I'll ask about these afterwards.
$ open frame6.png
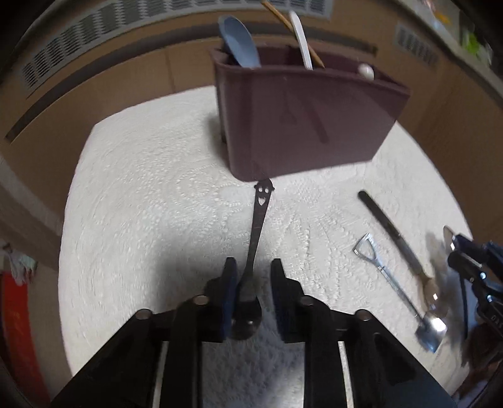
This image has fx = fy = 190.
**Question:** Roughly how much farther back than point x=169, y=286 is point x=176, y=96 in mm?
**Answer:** Roughly 141 mm farther from the camera.

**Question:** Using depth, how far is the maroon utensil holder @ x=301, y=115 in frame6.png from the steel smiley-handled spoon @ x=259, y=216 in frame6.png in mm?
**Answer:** That's roughly 86 mm.

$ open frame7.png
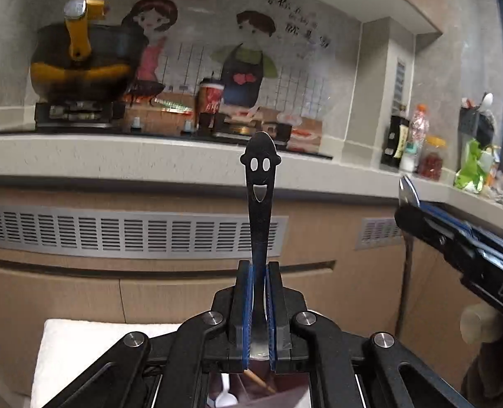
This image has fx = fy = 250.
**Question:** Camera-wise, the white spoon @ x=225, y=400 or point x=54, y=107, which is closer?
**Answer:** Pretty sure it's the white spoon @ x=225, y=400.

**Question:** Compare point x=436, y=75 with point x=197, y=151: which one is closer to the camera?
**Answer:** Going with point x=197, y=151.

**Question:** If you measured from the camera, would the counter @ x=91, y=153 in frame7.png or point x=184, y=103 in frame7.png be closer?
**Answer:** It looks like the counter @ x=91, y=153 in frame7.png is nearer.

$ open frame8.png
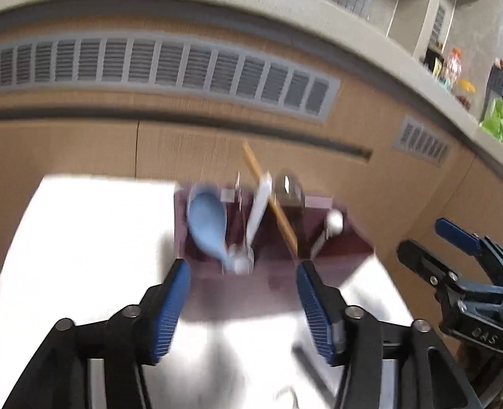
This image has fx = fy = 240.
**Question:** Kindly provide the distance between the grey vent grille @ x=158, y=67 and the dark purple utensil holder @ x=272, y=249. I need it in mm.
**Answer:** About 263 mm.

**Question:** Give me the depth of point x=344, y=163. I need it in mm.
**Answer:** Depth: 453 mm.

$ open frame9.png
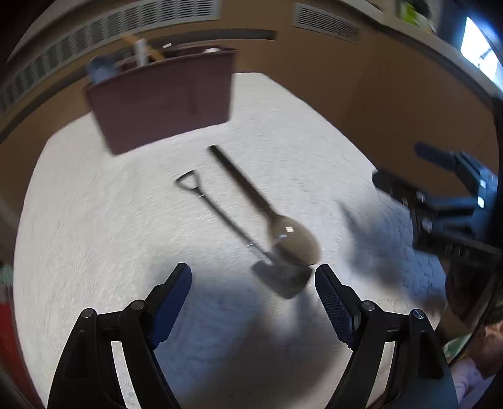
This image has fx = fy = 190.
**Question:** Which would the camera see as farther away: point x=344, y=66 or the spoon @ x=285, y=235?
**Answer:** It's point x=344, y=66.

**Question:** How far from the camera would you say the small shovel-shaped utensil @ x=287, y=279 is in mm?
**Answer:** Roughly 144 mm from the viewpoint.

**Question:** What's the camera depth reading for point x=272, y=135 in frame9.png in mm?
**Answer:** Somewhere near 241 mm.

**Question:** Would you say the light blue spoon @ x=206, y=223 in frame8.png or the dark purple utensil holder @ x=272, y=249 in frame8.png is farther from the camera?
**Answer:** The farther one is the dark purple utensil holder.

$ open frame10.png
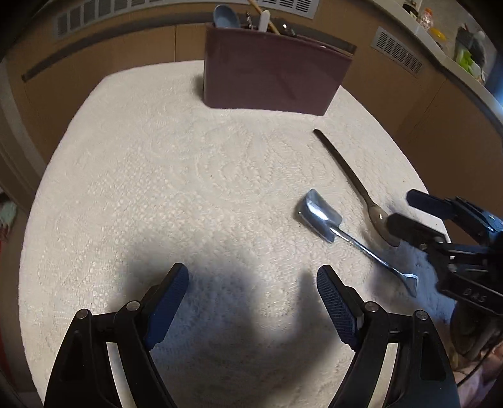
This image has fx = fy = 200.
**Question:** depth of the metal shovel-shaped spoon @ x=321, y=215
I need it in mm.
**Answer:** Approximately 146 mm.

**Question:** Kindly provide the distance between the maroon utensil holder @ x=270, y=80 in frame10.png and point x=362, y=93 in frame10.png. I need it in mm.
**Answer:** I'd say 475 mm.

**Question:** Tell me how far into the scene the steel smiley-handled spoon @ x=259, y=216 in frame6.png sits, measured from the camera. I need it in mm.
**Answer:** 158 mm, roughly.

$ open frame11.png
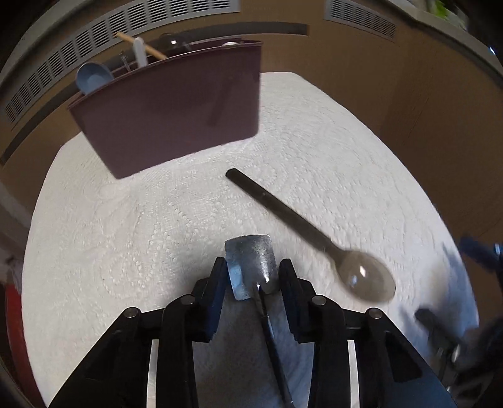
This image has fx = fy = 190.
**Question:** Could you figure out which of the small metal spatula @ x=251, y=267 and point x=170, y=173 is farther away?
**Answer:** That would be point x=170, y=173.

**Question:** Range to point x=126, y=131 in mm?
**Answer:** It's roughly 139 mm from the lens.

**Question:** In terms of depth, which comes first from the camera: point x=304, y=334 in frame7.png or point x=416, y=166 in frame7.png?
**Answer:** That would be point x=304, y=334 in frame7.png.

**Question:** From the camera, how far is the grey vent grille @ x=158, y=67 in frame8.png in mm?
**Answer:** It's 260 mm away.

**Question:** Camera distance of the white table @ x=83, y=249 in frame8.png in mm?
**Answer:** I'd estimate 231 mm.

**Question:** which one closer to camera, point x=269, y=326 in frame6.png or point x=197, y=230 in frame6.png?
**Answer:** Point x=269, y=326 in frame6.png is closest.

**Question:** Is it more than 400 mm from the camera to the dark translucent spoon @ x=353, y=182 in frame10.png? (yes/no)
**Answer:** No.

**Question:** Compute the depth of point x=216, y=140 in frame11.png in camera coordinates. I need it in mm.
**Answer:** Estimated at 189 mm.

